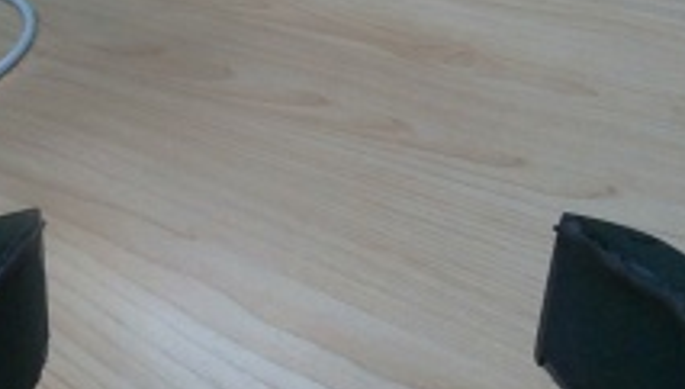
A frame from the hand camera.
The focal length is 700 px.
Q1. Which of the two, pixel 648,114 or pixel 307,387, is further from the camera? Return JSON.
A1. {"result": "pixel 648,114"}

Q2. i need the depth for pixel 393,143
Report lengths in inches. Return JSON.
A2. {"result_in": 11.4}

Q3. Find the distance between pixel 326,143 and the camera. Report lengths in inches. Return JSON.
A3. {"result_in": 11.4}

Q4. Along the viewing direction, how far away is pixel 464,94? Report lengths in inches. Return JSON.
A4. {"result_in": 12.4}

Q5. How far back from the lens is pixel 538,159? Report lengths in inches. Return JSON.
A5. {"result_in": 11.2}

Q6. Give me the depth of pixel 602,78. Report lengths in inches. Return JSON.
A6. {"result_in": 12.8}

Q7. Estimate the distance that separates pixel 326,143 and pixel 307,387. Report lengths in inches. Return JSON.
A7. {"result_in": 4.5}

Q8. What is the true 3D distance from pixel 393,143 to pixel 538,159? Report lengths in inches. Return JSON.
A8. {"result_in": 2.1}

